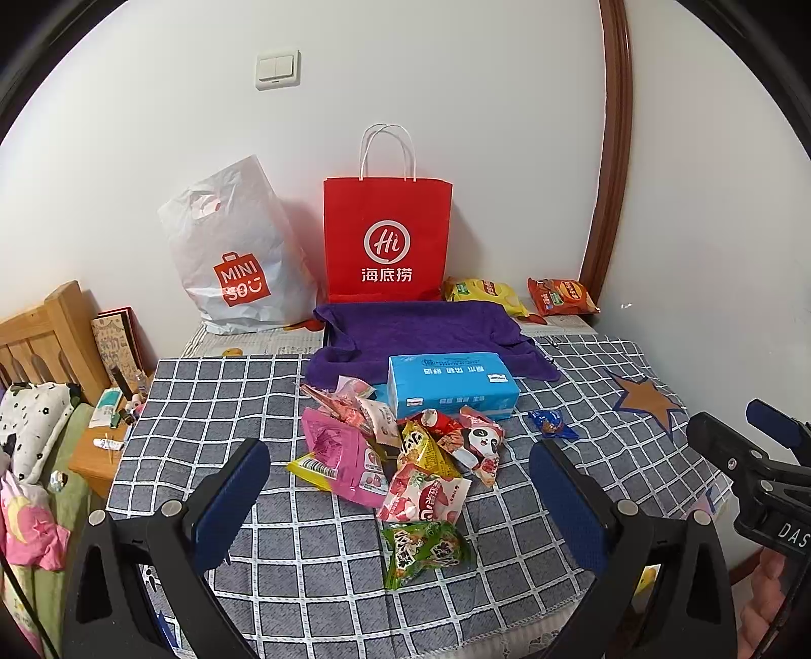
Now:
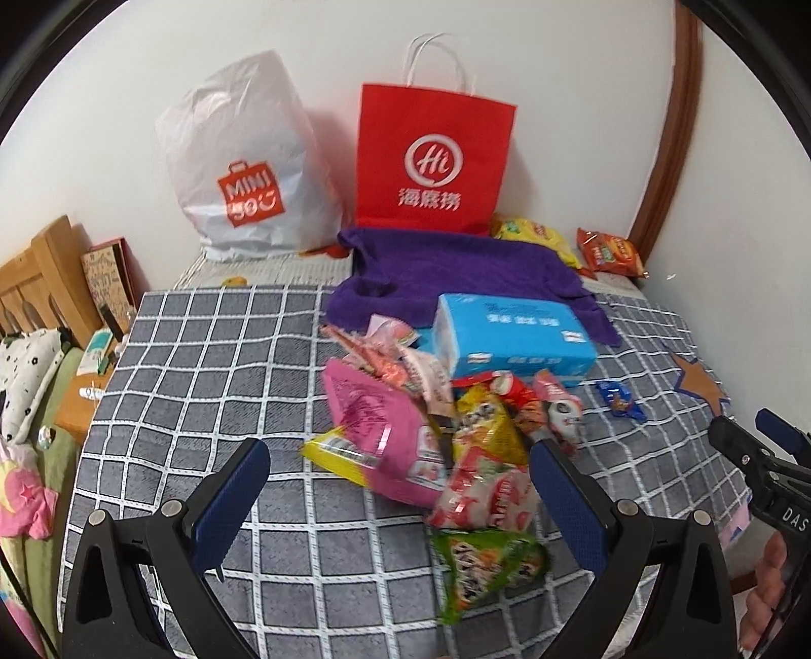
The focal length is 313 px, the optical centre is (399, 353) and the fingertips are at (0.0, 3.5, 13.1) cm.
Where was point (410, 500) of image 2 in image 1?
[363, 502]
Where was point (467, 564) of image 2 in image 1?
[402, 543]
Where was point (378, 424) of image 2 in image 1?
[337, 448]
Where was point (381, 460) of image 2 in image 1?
[339, 471]
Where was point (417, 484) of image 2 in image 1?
[367, 490]
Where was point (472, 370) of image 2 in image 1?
[412, 411]
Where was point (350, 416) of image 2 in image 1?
[319, 445]
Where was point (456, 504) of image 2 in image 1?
[396, 503]
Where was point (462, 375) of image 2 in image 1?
[404, 416]
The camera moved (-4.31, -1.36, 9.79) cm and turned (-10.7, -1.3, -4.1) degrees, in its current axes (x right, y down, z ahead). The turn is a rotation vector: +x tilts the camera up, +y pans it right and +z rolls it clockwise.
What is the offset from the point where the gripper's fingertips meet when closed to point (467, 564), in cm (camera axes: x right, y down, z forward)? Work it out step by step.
In image 1: (402, 543)
Lens distortion: too large to triangulate
Estimated depth ≈ 15.4 cm
Right of the camera ≈ 4.1 cm
Down from the camera ≈ 12.8 cm
Offset = (right, down, depth) - fingertips = (4.1, 12.8, 15.4) - (0.0, 3.5, 13.1) = (4.1, 9.3, 2.3) cm
Between the fingers? no
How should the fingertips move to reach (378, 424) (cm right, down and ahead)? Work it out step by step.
In image 1: (337, 448)
Lens distortion: too large to triangulate
Estimated depth ≈ 19.4 cm
Right of the camera = (x - centre x) · depth / focal length = (378 - 399) · 19.4 / 313 = -1.3 cm
Down from the camera = (y - centre y) · depth / focal length = (424 - 353) · 19.4 / 313 = 4.4 cm
Offset = (right, down, depth) - fingertips = (-1.3, 4.4, 19.4) - (0.0, 3.5, 13.1) = (-1.3, 0.9, 6.3) cm
Between the fingers? no
